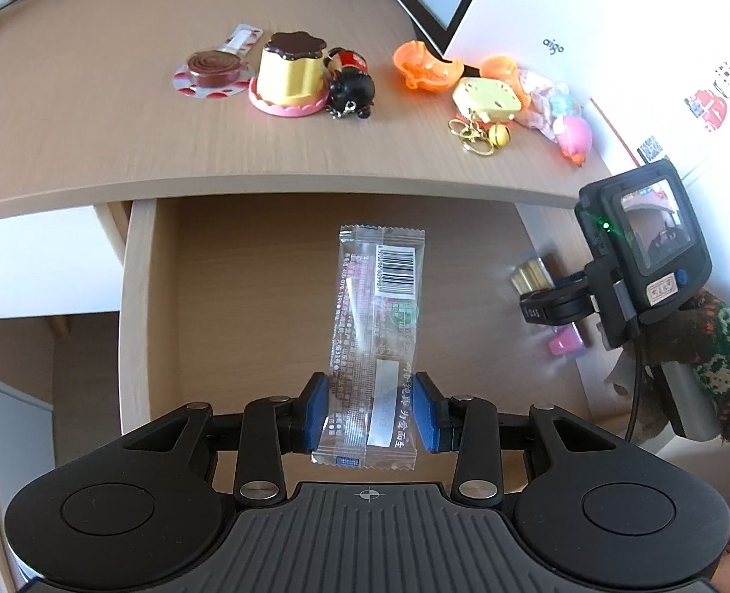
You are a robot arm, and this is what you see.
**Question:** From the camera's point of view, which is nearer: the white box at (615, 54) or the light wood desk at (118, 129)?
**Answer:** the light wood desk

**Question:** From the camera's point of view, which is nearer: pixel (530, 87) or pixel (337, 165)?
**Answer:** pixel (337, 165)

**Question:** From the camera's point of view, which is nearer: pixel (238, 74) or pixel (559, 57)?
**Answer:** pixel (238, 74)

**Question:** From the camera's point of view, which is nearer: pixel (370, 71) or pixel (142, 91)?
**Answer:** pixel (142, 91)

